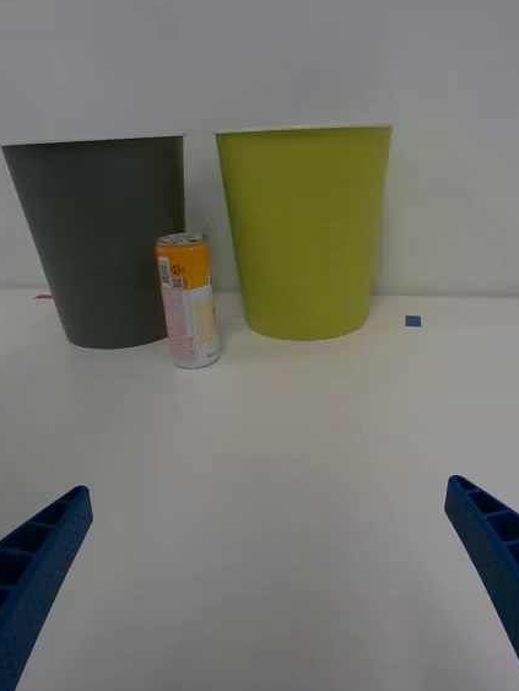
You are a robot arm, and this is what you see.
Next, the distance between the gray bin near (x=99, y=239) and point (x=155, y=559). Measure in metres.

Around 0.345 meters, point to point.

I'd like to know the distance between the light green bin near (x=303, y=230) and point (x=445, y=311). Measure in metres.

Around 0.246 meters.

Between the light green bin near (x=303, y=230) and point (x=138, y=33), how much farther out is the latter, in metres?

The gap is 0.122 meters.

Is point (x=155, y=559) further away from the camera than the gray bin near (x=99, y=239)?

No.

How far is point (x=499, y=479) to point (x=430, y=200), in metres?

It comes to 0.422 meters.

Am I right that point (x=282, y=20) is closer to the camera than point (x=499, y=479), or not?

No.

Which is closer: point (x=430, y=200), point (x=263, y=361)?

Point (x=263, y=361) sits closer.

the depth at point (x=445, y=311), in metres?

About 0.625 meters.

